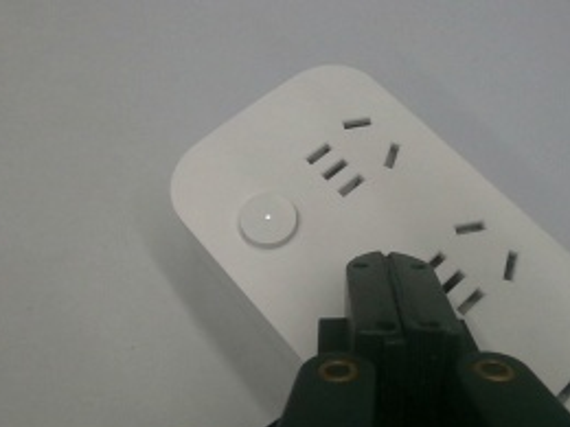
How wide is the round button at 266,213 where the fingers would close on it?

Roughly 1.4 centimetres.

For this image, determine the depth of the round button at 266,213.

The round button at 266,213 sits about 12.0 centimetres away.

